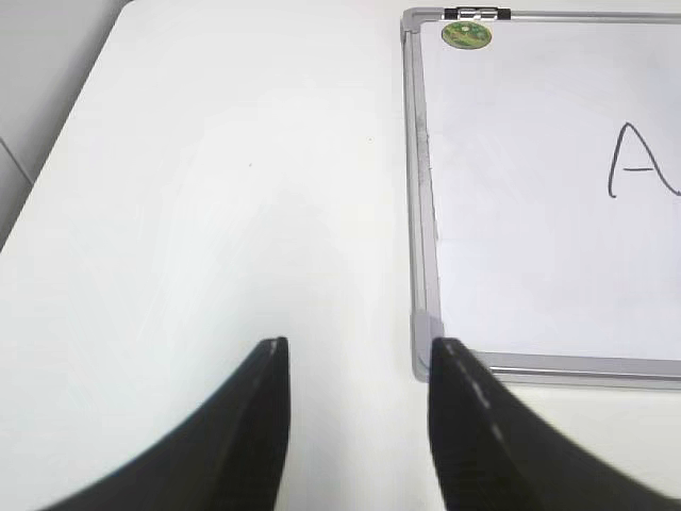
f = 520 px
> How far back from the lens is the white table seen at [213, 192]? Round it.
0.44m
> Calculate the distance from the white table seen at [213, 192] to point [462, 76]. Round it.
0.27m
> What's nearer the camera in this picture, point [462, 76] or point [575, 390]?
point [575, 390]
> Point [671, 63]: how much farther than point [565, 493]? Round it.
0.47m
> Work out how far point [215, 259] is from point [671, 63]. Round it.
0.49m
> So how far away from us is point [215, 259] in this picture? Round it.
0.40m
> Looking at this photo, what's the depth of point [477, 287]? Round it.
0.38m
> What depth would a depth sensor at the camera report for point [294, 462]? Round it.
0.31m
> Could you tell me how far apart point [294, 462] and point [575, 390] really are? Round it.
0.18m
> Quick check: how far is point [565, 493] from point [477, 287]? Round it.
0.32m
